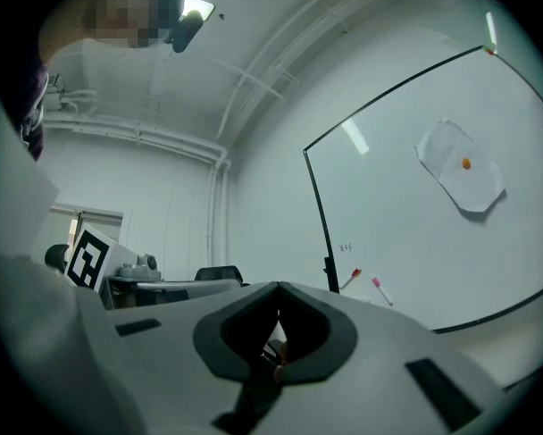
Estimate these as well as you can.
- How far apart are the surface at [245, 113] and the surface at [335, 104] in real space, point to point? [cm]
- Somewhere around 151.0 centimetres.
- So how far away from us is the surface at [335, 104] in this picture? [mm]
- I'd estimate 894 millimetres.
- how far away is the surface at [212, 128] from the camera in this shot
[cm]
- Close to 206.9 centimetres.
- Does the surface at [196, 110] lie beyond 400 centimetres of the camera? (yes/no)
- no
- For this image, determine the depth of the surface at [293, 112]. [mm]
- That's 1342 millimetres.
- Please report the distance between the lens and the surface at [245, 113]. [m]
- 1.827 metres.
